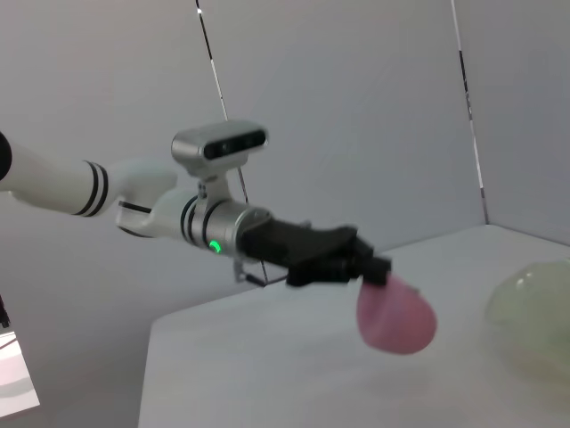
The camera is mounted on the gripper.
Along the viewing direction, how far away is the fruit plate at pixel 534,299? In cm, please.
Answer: 53 centimetres
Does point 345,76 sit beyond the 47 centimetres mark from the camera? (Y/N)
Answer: Y
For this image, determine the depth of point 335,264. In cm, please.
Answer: 44 centimetres
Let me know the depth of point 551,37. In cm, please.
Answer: 67 centimetres
